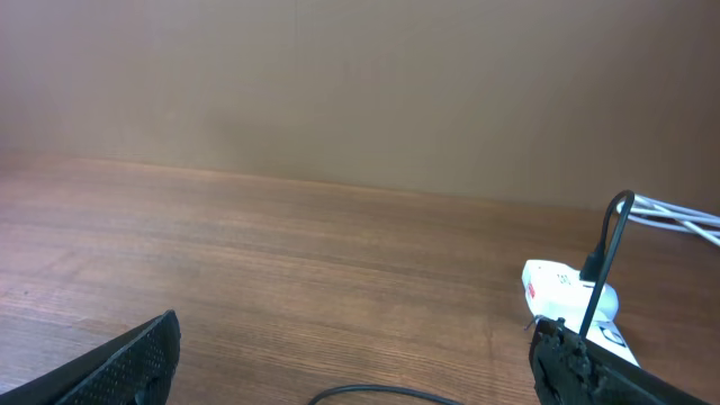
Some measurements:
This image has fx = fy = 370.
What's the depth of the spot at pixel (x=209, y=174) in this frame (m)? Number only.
0.668
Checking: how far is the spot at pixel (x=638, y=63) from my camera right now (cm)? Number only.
49.5
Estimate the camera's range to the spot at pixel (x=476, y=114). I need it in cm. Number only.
56.2
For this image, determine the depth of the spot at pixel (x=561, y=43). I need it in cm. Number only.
50.0
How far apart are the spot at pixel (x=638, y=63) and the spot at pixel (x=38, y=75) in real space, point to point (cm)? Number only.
98.9
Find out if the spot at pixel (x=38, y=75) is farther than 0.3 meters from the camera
yes
